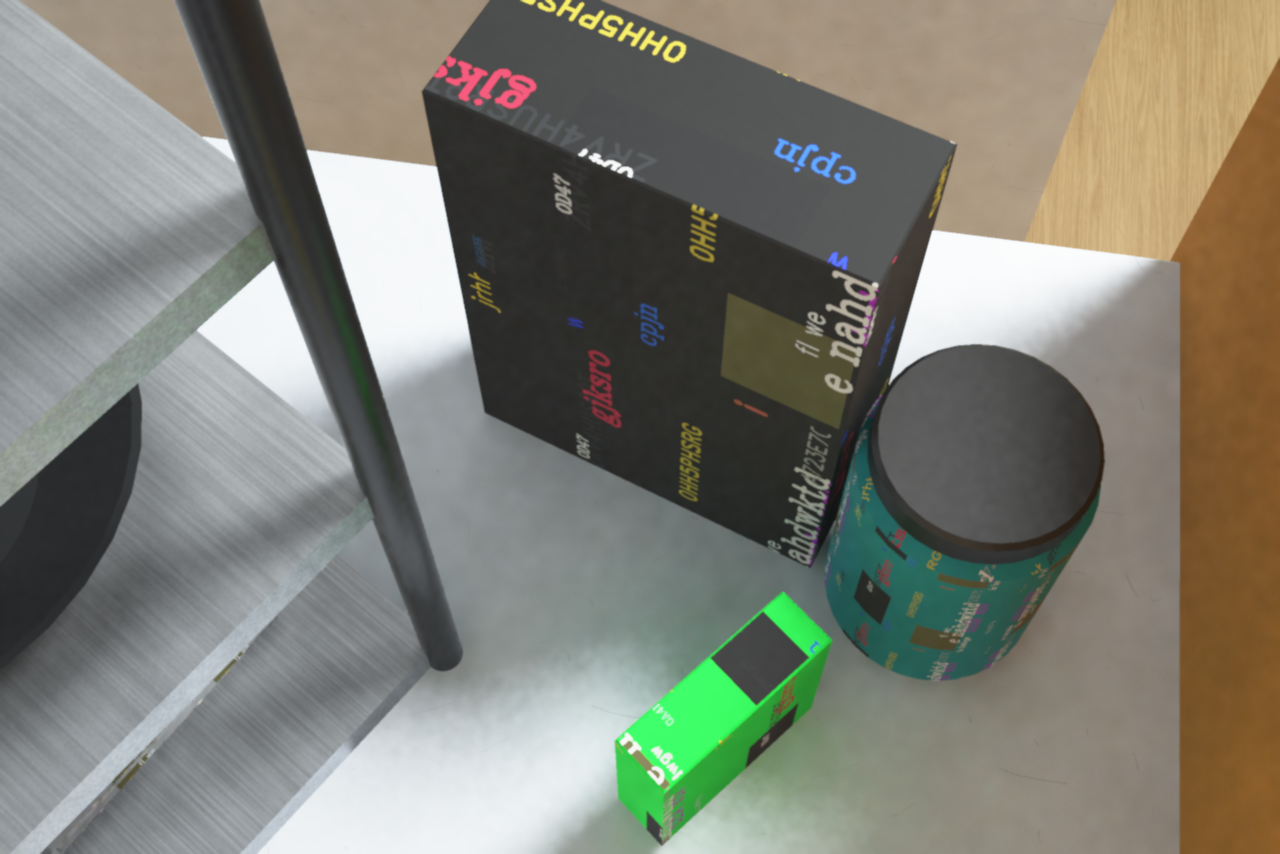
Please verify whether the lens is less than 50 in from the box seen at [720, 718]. yes
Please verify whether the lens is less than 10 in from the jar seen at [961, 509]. no
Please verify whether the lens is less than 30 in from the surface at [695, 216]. yes
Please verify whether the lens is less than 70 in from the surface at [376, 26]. yes
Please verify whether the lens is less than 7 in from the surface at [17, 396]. no
